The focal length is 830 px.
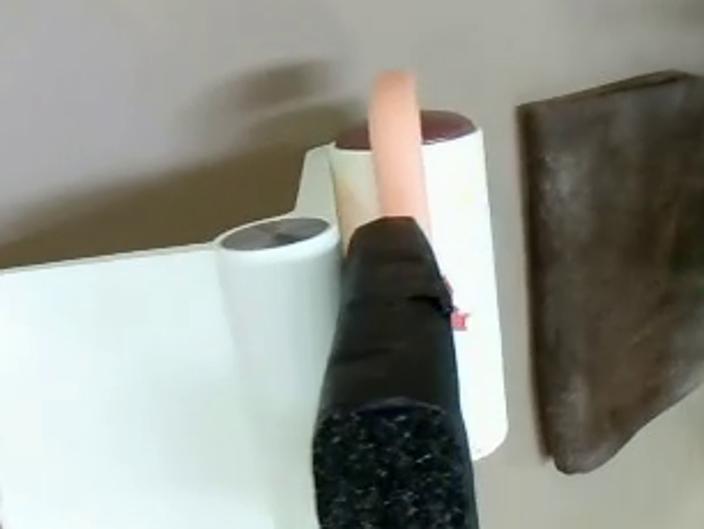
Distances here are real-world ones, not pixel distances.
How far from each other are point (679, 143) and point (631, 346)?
0.100 meters

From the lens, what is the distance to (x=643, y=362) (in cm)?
39.1

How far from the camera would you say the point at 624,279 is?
371 mm

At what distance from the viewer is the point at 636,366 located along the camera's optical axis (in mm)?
388

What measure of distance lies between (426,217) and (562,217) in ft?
0.469

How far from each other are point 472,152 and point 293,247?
0.289 ft

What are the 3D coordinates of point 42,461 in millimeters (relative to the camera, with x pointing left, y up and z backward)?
(81, -50, -204)

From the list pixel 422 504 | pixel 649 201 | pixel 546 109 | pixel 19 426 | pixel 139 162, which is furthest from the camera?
pixel 649 201

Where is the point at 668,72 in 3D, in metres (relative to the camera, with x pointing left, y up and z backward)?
(-0.154, 0.097, -0.385)

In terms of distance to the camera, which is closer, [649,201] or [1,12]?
[1,12]

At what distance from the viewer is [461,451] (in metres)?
0.105

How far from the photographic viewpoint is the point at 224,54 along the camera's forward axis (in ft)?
0.789

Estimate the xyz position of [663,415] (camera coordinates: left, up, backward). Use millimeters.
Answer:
(-172, -81, -433)

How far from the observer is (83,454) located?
0.200 meters

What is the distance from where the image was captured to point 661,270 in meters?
0.392

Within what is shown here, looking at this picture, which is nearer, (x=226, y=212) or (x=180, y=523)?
(x=180, y=523)

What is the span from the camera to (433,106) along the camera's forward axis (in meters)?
0.295

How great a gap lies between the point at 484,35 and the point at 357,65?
62mm

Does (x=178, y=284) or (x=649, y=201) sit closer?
(x=178, y=284)

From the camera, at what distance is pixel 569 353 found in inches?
13.73

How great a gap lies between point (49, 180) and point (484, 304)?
0.422 ft

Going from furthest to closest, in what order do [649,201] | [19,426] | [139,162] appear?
[649,201] → [139,162] → [19,426]
